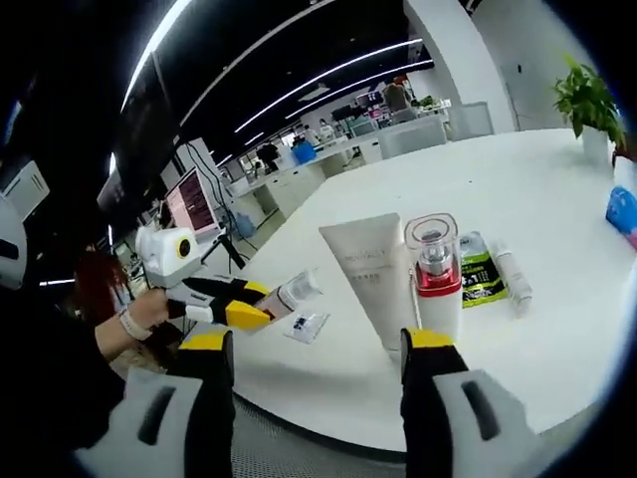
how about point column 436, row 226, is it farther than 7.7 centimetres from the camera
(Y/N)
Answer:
Y.
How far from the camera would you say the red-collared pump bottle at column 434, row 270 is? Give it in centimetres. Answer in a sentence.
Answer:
From the lens, the red-collared pump bottle at column 434, row 270 is about 13.1 centimetres away.
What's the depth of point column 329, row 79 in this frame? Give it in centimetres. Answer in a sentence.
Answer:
The camera sees point column 329, row 79 at a depth of 452.9 centimetres.
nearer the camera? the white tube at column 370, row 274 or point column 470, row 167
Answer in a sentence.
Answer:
Measured from the camera, the closer of the white tube at column 370, row 274 and point column 470, row 167 is the white tube at column 370, row 274.
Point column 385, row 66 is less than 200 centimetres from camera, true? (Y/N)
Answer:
N.
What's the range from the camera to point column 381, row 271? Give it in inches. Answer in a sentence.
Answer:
From the lens, point column 381, row 271 is about 5.8 inches away.
